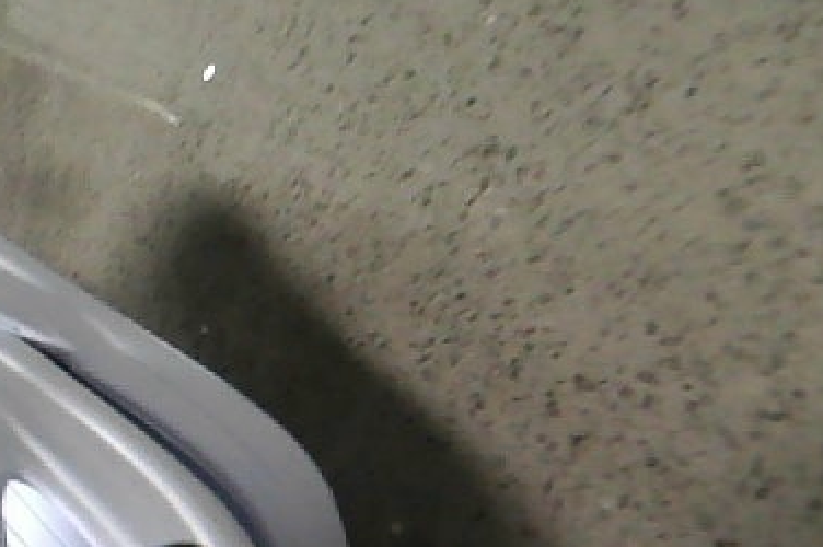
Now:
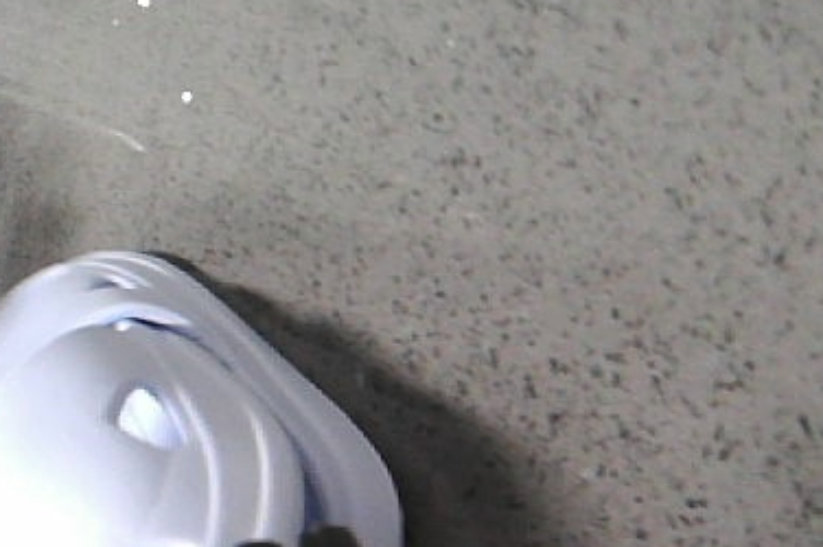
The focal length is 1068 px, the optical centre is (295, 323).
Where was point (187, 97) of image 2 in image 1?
[210, 70]
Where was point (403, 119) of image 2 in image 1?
[434, 101]
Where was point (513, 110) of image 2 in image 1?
[551, 96]
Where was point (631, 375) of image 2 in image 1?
[664, 397]
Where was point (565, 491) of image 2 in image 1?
[582, 521]
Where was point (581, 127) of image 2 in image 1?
[628, 117]
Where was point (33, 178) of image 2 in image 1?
[52, 152]
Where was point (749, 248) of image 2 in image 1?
[809, 262]
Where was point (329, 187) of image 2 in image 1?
[350, 171]
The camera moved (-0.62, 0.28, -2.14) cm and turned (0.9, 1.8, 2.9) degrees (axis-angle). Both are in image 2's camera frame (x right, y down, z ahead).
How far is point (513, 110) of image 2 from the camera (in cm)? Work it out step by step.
In image 1: (551, 96)
Lens distortion: small
Without the rotation = (551, 96) rotated by (-0.9, -1.8, -2.9) degrees = (504, 103)
Parallax in x = 504 - 513 = -9 px, too small to triangulate
Depth by eye ≈ 27.0 cm
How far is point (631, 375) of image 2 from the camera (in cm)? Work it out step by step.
In image 1: (664, 397)
Lens distortion: small
Without the rotation = (664, 397) rotated by (-0.9, -1.8, -2.9) degrees = (631, 395)
Parallax in y = 395 - 375 = 20 px
Pixels from centre = 395 - 323 = 72 px
Depth = (focal length · move down - pixels from centre · move ahead) / parallax = (1068 · 0.28 - 72 · (-2.14)) / 20 = (299.04 - (-154.08)) / 20 = 453.12 / 20 = 22.7 cm
